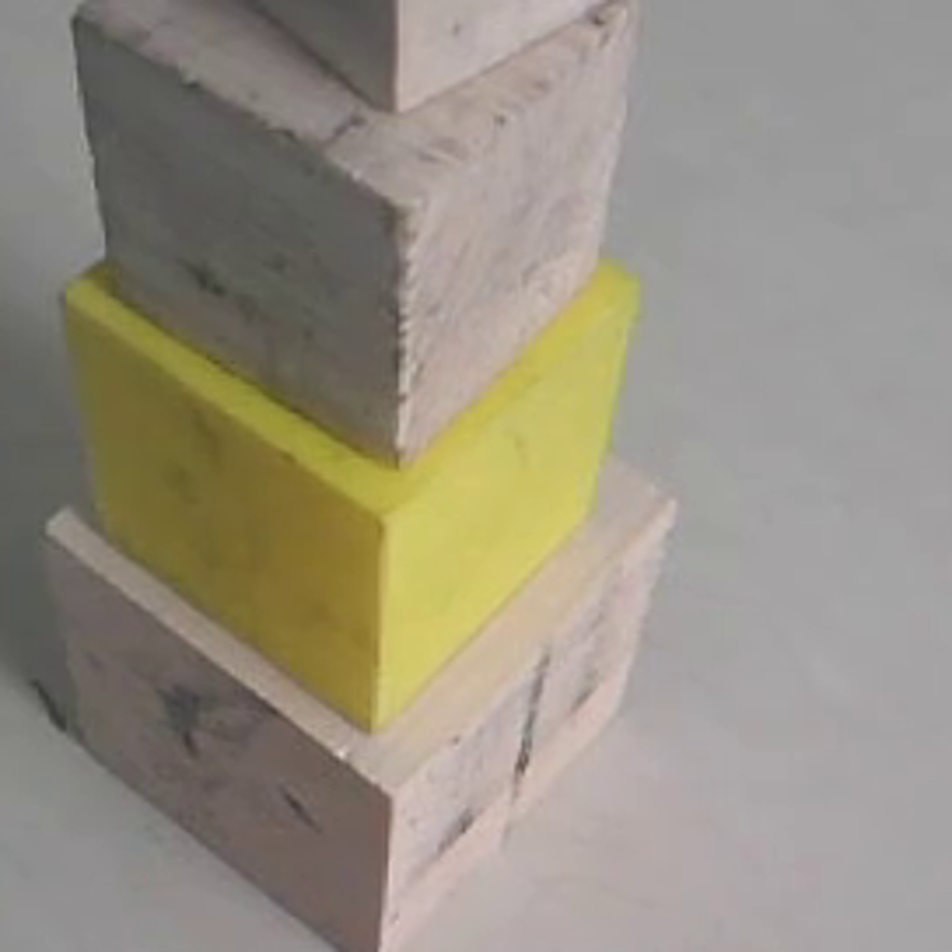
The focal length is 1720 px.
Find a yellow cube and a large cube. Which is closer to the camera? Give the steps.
Yellow cube: pixel (355, 568), depth ≈ 24.3 cm
Large cube: pixel (365, 257), depth ≈ 20.2 cm
Depths: 20.2 < 24.3
Closer to the camera: large cube
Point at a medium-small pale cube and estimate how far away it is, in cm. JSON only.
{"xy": [348, 824], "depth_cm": 29.2}
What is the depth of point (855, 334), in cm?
45.3
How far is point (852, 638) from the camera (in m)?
0.397
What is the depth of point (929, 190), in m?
0.489
